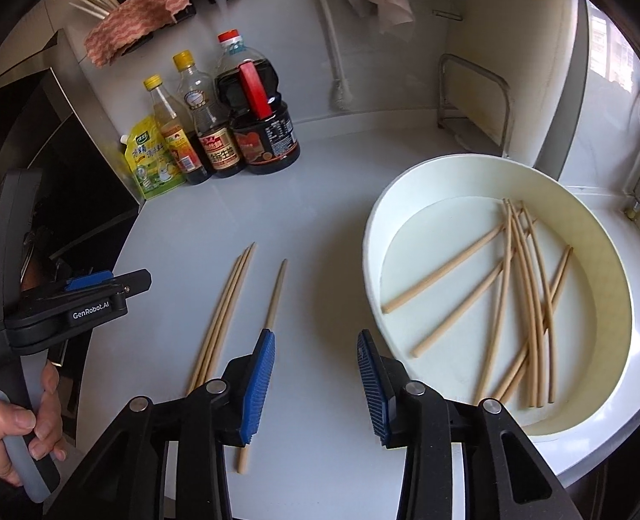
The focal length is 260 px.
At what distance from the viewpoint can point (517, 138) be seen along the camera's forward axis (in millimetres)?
230

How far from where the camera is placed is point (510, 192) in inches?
10.13

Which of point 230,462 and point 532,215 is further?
point 532,215

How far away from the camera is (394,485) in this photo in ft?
0.491

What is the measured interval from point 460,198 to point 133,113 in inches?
24.26

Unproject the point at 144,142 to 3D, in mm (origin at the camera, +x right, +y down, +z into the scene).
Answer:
(-377, -264, 433)

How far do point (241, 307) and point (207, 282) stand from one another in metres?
0.070

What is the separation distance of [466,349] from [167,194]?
0.591 m

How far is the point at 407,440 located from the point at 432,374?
0.140 m

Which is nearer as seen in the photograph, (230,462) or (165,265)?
(230,462)

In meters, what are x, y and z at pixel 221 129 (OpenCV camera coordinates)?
(-0.166, -0.225, 0.385)

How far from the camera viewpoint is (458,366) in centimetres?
17.9

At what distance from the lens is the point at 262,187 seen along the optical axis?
0.415 meters

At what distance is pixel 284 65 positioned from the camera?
36.7 centimetres

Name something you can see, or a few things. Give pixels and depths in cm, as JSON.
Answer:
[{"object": "basin", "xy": [403, 188], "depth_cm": 24.9}]

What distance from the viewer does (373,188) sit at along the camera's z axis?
1.184 ft

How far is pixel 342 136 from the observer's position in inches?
18.60

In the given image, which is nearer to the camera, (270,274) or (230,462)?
(230,462)
